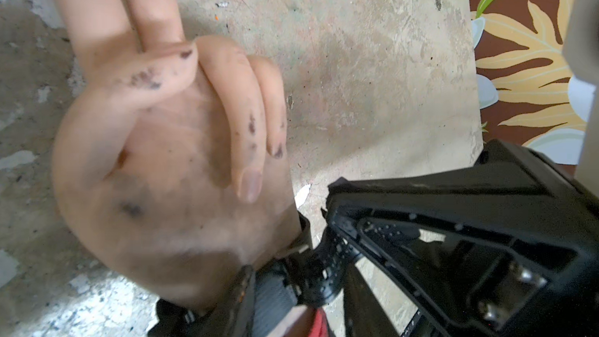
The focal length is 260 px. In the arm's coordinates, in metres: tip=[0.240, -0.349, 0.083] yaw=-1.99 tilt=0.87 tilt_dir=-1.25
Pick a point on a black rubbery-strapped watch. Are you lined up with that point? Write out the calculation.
Black rubbery-strapped watch: at (178, 327)
Going straight down, the gripper lands at: (281, 270)
Gap right in the image ≈ -0.035 m
Gap up in the image ≈ -0.013 m
Image right, in the arm's axes = (cos(yaw), sin(yaw)) = (cos(-1.99), sin(-1.99)) = (-0.407, -0.913)
Image up, in the arm's axes = (-sin(yaw), cos(yaw)) = (0.913, -0.407)
Move = gap right · image right + gap up · image up = -0.035 · (-0.407, -0.913) + (-0.013) · (0.913, -0.407) = (0.002, 0.037) m
Target = tip + move = (0.240, -0.349) + (0.002, 0.037) = (0.242, -0.312) m
Distance to move = √(0.002² + 0.037²) = 0.037 m
Lined up (within 0.02 m)? 0.037 ≥ 0.02, so no
